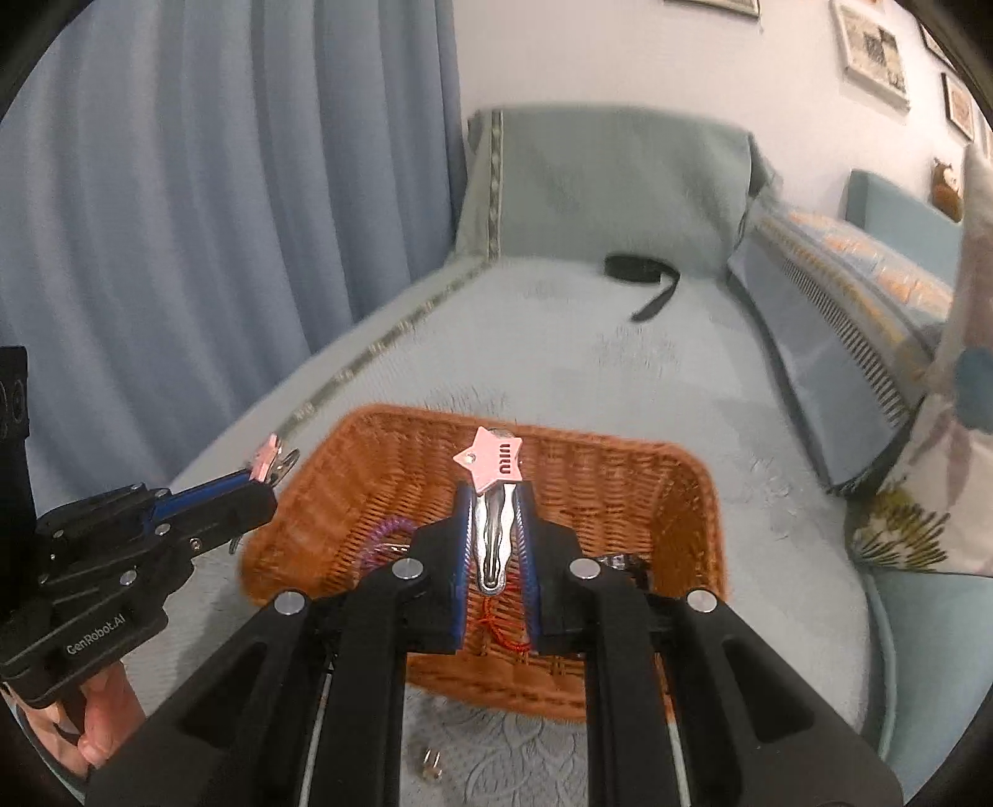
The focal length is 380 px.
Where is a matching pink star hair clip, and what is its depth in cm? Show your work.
Position in the image: (493, 463)
Endpoints: (461, 465), (520, 447)
Apparent size = sqrt((520 - 461)^2 + (465 - 447)^2) = 62 px
Physical size ≈ 2.1 cm
Depth = focal length * physical size / apparent size = 380 * 2.1 / 62 = 12.9 cm
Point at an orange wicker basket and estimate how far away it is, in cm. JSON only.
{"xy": [620, 485], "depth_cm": 26.9}
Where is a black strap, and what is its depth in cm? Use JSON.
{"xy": [639, 273], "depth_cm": 77.7}
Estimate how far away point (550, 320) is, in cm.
60.2
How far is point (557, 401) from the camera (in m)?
0.420
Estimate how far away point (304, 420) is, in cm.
41.8
